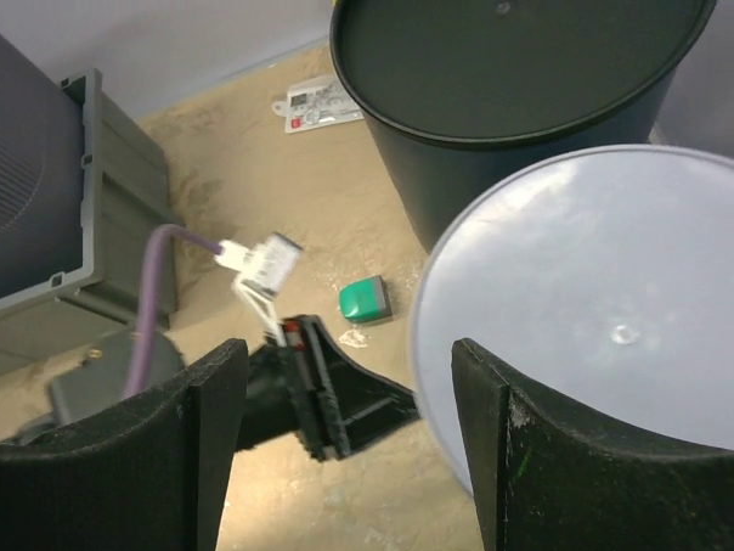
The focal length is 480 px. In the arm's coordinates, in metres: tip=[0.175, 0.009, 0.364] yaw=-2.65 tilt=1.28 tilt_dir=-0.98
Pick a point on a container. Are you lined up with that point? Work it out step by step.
Container: pixel (583, 270)
Spot straight below the gripper: (413, 399)
Offset right in the picture ~ 0.088 m
Offset up in the picture ~ 0.058 m
Picture right, in the arm's axes = (cos(yaw), sin(yaw)) = (cos(-2.65), sin(-2.65)) = (-0.882, -0.472)
Picture up, in the arm's axes = (-sin(yaw), cos(yaw)) = (0.472, -0.882)
Move = offset right * picture right + offset up * picture up = 0.088 * (-0.882, -0.472) + 0.058 * (0.472, -0.882) = (-0.050, -0.093) m
Goal = tip + move = (0.175, 0.009) + (-0.050, -0.093) = (0.125, -0.084) m
Length of the move = sqrt((-0.050)**2 + (-0.093)**2) = 0.106 m
Lined up (within 0.02 m)? 0.106 >= 0.02, so no
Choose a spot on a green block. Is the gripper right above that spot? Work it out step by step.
Green block: pixel (365, 297)
Spot straight below the gripper: (413, 399)
Offset right in the picture ~ -0.094 m
Offset up in the picture ~ 0.153 m
Picture right, in the arm's axes = (cos(yaw), sin(yaw)) = (cos(-2.65), sin(-2.65)) = (-0.882, -0.472)
Picture up, in the arm's axes = (-sin(yaw), cos(yaw)) = (0.472, -0.882)
Move = offset right * picture right + offset up * picture up = -0.094 * (-0.882, -0.472) + 0.153 * (0.472, -0.882) = (0.155, -0.091) m
Goal = tip + move = (0.175, 0.009) + (0.155, -0.091) = (0.330, -0.082) m
Length of the move = sqrt(0.155**2 + (-0.091)**2) = 0.180 m
Lined up (within 0.02 m)? 0.180 >= 0.02, so no
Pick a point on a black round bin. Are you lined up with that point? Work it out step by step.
Black round bin: pixel (473, 90)
Spot straight below the gripper: (413, 399)
Offset right in the picture ~ 0.047 m
Offset up in the picture ~ 0.186 m
Picture right, in the arm's axes = (cos(yaw), sin(yaw)) = (cos(-2.65), sin(-2.65)) = (-0.882, -0.472)
Picture up, in the arm's axes = (-sin(yaw), cos(yaw)) = (0.472, -0.882)
Move = offset right * picture right + offset up * picture up = 0.047 * (-0.882, -0.472) + 0.186 * (0.472, -0.882) = (0.046, -0.186) m
Goal = tip + move = (0.175, 0.009) + (0.046, -0.186) = (0.221, -0.177) m
Length of the move = sqrt(0.046**2 + (-0.186)**2) = 0.192 m
Lined up (within 0.02 m)? 0.192 >= 0.02, so no
